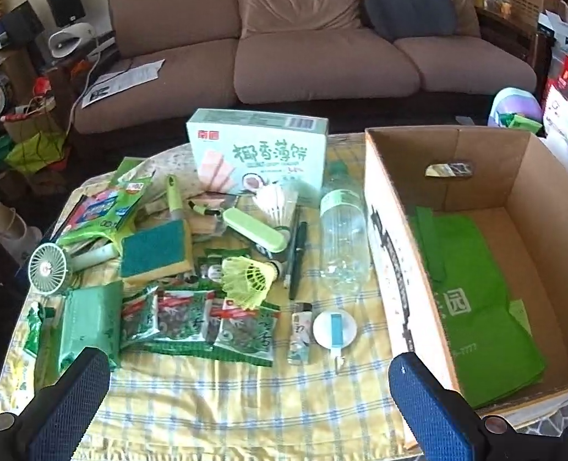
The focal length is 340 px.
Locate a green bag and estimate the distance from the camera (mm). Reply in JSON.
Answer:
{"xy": [478, 306], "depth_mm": 373}

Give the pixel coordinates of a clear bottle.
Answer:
[343,240]

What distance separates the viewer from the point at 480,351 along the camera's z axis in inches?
13.06

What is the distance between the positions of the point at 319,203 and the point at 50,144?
122.3cm

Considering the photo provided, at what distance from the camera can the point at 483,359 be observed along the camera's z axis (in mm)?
324

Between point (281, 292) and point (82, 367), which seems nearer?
point (82, 367)

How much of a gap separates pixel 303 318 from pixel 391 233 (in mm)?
144

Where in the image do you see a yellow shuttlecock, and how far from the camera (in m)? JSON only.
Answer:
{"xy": [250, 278], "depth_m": 0.409}

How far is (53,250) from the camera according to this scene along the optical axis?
0.442 m

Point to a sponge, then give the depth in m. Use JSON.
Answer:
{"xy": [156, 251], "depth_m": 0.430}

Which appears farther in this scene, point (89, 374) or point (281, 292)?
point (281, 292)

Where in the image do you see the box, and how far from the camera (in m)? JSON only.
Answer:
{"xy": [528, 196], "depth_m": 0.421}

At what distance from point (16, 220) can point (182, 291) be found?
1076 millimetres

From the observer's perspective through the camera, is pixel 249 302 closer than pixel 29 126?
Yes

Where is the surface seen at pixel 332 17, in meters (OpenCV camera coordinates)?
(0.231, -0.921, 1.250)

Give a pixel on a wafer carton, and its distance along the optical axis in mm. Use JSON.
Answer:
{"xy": [258, 152], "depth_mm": 476}

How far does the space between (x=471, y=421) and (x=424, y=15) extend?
1.548 meters

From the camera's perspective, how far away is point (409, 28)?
1.179 m

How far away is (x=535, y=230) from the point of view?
41.0 cm

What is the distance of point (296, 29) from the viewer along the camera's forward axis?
1.272 metres

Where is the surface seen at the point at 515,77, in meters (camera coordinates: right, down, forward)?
(0.946, -0.627, 1.031)

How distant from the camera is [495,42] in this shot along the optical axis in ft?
3.992

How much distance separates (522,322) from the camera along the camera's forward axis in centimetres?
35.3
